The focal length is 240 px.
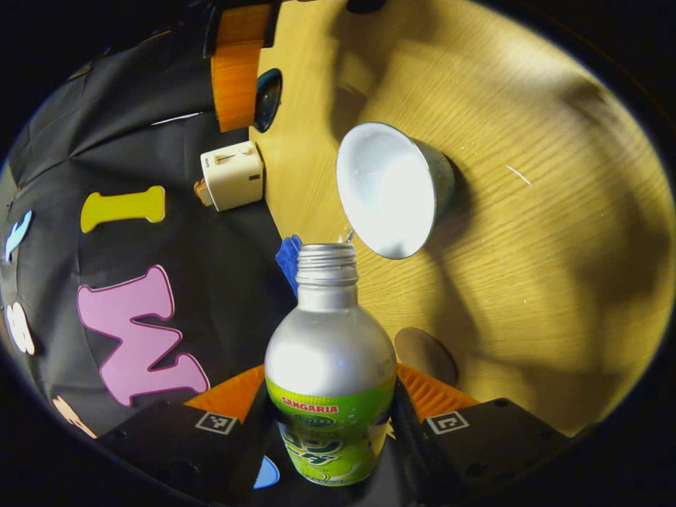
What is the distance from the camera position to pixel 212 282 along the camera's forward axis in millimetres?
476

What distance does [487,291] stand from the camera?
137 mm

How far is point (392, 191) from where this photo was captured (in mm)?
138

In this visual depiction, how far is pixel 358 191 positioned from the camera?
0.503ft

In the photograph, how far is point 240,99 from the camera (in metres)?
0.12

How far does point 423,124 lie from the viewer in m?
0.13

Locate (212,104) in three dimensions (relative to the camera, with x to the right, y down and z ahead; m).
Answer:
(-0.401, -0.557, 0.518)

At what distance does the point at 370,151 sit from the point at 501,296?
13.9 centimetres

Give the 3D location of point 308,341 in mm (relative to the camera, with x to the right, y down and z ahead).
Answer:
(-10, 36, 76)

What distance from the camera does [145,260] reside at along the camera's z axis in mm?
411

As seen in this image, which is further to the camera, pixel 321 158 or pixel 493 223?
pixel 321 158

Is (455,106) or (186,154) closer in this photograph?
(455,106)

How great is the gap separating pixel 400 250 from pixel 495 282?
0.07 metres

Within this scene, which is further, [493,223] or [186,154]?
[186,154]

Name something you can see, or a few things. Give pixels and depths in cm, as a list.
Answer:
- open teacup (393, 189): 13.8 cm

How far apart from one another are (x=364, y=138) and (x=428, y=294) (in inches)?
6.16

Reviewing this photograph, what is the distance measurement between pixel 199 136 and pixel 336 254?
0.75m

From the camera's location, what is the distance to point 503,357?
13.1cm
